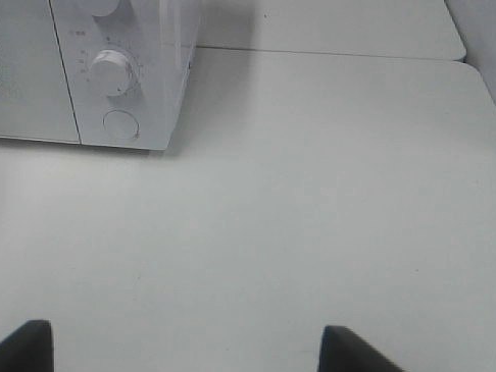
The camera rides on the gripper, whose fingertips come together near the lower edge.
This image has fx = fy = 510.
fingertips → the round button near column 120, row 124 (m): 0.40
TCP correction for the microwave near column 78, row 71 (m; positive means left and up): 0.09, 0.04
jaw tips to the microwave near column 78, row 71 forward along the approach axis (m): 0.37
